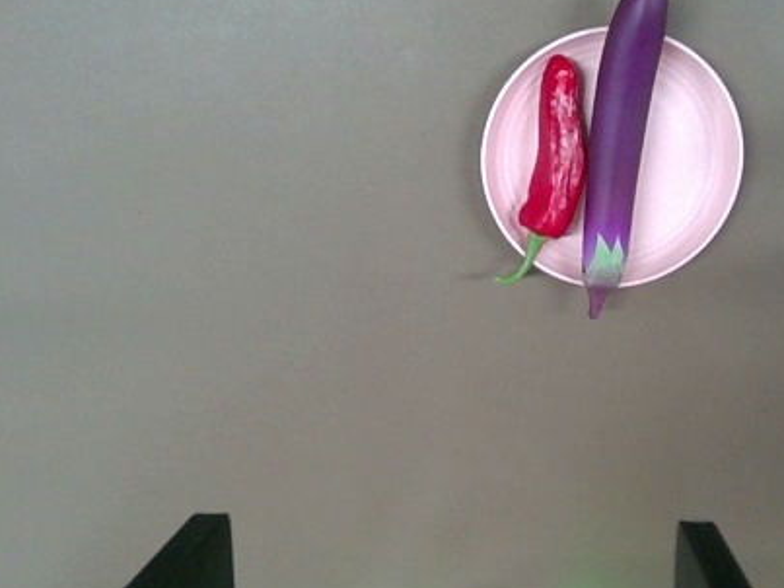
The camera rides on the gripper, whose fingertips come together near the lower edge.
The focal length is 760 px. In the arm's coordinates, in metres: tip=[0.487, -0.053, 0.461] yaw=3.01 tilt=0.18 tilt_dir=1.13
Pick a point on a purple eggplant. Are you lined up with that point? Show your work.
Purple eggplant: at (637, 30)
Spot straight below the gripper: (518, 218)
Offset right in the picture ≈ 0.083 m
Offset up in the picture ≈ 0.135 m
Picture right, in the arm's axes = (cos(yaw), sin(yaw)) = (cos(3.01), sin(3.01)) = (-0.991, 0.131)
Picture up, in the arm's axes = (-sin(yaw), cos(yaw)) = (-0.131, -0.991)
Move = offset right × picture right + offset up × picture up = 0.083 × (-0.991, 0.131) + 0.135 × (-0.131, -0.991) = (-0.100, -0.123) m
Goal = tip + move = (0.487, -0.053) + (-0.100, -0.123) = (0.387, -0.176) m
Length of the move = √((-0.100)² + (-0.123)²) = 0.159 m
Lined up (within 0.02 m)? 0.159 ≥ 0.02, so no
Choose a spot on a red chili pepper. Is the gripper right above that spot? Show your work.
Red chili pepper: at (559, 176)
Spot straight below the gripper: (518, 218)
Offset right in the picture ≈ 0.032 m
Offset up in the picture ≈ 0.034 m
Picture right, in the arm's axes = (cos(yaw), sin(yaw)) = (cos(3.01), sin(3.01)) = (-0.991, 0.131)
Picture up, in the arm's axes = (-sin(yaw), cos(yaw)) = (-0.131, -0.991)
Move = offset right × picture right + offset up × picture up = 0.032 × (-0.991, 0.131) + 0.034 × (-0.131, -0.991) = (-0.036, -0.030) m
Goal = tip + move = (0.487, -0.053) + (-0.036, -0.030) = (0.451, -0.083) m
Length of the move = √((-0.036)² + (-0.030)²) = 0.047 m
Lined up (within 0.02 m)? 0.047 ≥ 0.02, so no
